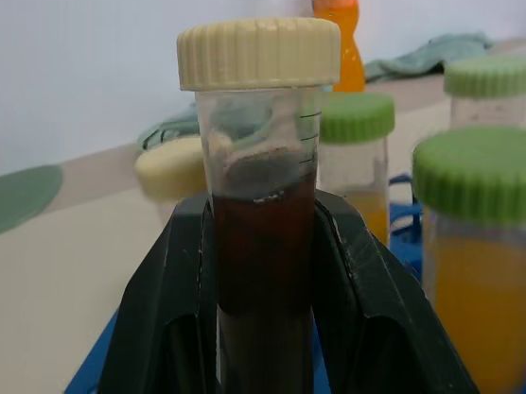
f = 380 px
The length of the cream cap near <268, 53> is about 3 cm.
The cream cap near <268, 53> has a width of 1 cm.
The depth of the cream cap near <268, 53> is 6 cm.
